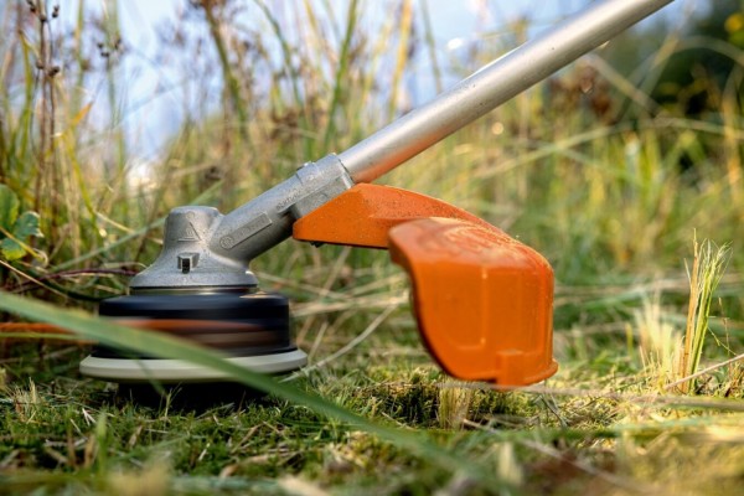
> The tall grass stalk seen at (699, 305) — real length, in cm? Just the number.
9.7
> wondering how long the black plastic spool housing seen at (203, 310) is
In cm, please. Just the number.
11.4
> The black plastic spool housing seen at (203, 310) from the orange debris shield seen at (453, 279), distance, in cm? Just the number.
15.6
